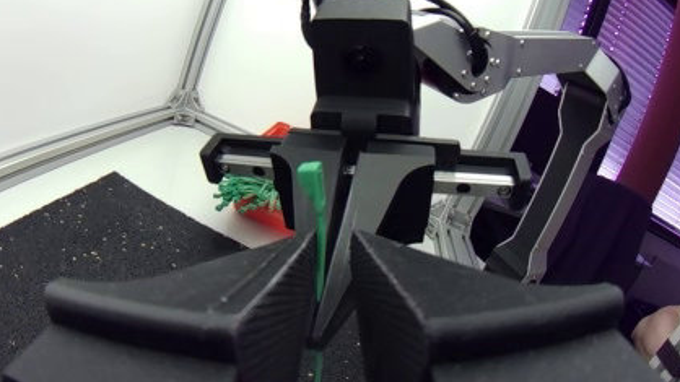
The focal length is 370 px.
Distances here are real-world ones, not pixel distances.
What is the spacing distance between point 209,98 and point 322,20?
2.648 ft

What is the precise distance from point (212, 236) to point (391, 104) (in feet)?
1.370

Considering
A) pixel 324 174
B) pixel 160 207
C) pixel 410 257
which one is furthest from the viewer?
pixel 160 207

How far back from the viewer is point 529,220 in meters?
0.439

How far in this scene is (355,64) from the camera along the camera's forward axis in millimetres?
156

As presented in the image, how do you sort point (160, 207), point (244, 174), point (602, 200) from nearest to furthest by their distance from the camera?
point (244, 174) < point (160, 207) < point (602, 200)

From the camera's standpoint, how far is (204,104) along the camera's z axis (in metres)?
0.872

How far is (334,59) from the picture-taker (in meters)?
0.156

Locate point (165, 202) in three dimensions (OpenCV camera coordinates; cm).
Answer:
(-26.8, 2.4, 52.5)

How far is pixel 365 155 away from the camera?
0.482 ft

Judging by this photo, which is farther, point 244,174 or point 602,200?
point 602,200

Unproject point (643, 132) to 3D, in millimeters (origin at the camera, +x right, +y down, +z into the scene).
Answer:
(1891, -281, 1704)

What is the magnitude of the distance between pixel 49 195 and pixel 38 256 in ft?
0.476

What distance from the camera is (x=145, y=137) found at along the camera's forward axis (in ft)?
2.307

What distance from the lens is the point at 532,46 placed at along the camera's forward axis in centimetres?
31.9

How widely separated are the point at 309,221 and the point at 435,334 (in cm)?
9.5

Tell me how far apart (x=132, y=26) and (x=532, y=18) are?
2.712ft

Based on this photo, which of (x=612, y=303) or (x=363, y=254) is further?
(x=363, y=254)

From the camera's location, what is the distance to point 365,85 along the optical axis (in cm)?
16.4

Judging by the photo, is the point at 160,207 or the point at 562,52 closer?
the point at 562,52

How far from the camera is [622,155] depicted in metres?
2.267

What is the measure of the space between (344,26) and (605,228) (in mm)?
1124

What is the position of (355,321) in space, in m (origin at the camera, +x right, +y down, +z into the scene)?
(0.021, 0.175, 0.473)
